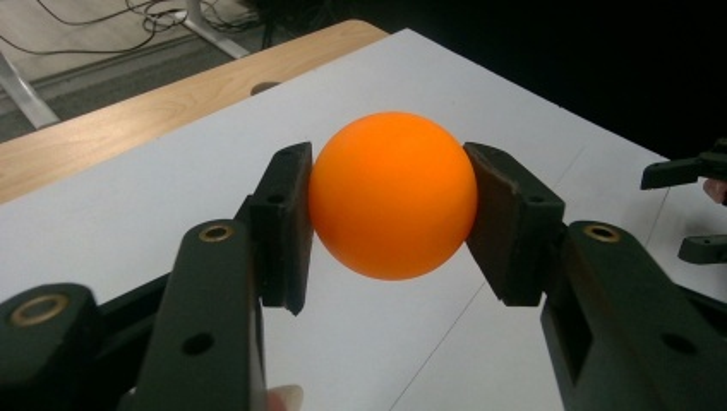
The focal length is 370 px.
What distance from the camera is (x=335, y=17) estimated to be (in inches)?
58.77

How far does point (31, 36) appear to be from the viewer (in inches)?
63.31

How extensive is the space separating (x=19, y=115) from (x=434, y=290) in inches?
64.56

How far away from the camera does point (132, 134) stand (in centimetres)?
37.3

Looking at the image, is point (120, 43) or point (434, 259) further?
point (120, 43)

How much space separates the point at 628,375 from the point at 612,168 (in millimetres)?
433

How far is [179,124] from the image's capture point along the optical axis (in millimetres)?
393

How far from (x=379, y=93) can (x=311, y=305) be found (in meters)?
0.281

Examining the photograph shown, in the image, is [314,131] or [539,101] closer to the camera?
[314,131]

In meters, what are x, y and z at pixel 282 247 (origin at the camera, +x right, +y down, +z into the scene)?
(-0.018, 0.009, 0.081)

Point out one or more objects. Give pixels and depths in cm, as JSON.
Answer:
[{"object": "ball", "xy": [393, 196], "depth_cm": 9.0}]

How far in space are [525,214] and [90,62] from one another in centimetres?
198.9

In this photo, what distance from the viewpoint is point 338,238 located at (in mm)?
97

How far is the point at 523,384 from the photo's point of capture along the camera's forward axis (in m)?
0.241

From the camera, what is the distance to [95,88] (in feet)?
4.755

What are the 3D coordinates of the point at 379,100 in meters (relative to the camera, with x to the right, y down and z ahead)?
(0.019, -0.123, 0.433)

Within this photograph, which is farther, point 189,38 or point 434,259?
point 189,38

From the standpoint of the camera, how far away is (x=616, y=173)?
1.321 feet
